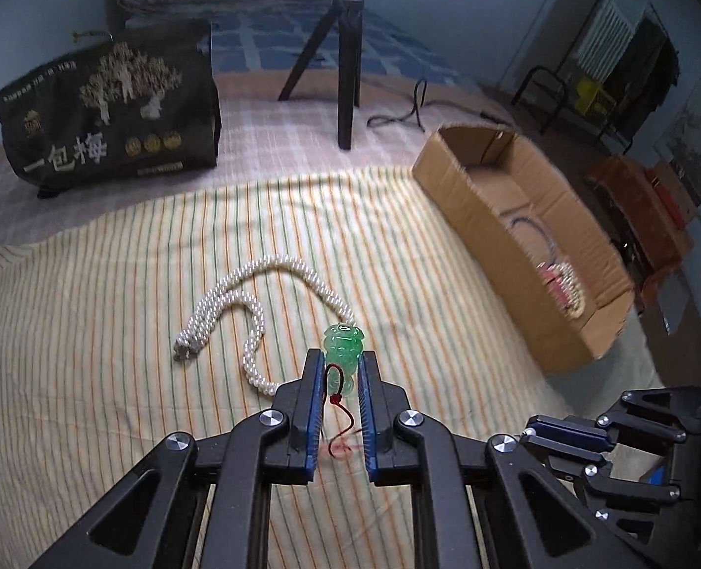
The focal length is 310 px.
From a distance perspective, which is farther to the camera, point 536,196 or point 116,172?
point 536,196

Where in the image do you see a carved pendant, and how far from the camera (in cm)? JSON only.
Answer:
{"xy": [344, 361], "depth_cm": 12.0}

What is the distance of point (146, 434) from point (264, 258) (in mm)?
151

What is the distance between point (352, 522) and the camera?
149 millimetres

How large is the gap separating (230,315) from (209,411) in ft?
0.222

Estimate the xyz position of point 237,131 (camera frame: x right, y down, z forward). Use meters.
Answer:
(-0.124, -0.169, 0.290)

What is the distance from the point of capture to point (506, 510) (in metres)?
0.046

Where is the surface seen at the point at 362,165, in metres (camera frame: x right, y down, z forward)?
(0.014, -0.124, 0.302)

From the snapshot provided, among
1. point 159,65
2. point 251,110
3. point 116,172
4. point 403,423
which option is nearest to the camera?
point 403,423

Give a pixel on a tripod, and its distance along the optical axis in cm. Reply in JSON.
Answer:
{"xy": [348, 69], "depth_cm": 26.2}

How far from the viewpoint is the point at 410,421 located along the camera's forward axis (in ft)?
0.255

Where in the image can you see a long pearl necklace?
(257, 329)

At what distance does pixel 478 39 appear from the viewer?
51.59 inches

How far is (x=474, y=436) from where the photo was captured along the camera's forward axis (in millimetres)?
193

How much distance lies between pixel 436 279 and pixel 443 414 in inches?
4.35

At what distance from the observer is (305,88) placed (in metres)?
0.366

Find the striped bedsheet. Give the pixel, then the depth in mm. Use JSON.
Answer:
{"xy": [91, 366], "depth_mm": 147}

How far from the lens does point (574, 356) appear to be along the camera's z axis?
0.636 feet

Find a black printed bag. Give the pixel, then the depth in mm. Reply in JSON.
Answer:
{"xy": [111, 113], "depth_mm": 166}

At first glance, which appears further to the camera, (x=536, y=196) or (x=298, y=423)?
(x=536, y=196)

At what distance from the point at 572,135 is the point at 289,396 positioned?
2672mm

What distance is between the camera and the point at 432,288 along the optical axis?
0.243 meters
